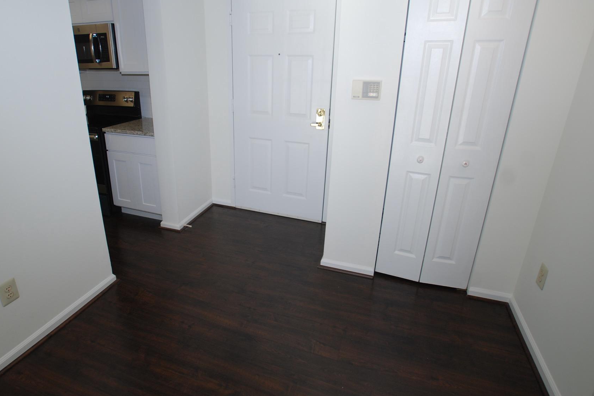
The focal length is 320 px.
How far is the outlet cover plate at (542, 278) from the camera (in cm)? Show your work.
Edges: (545, 265), (538, 287)
Actual span ~ 13.2 cm
Span in the image = sqrt((545 - 538)**2 + (287 - 265)**2) = 23 px
Distance from the camera = focal length * actual span / span in the image = 320 * 13.2 / 23 = 183.7 cm
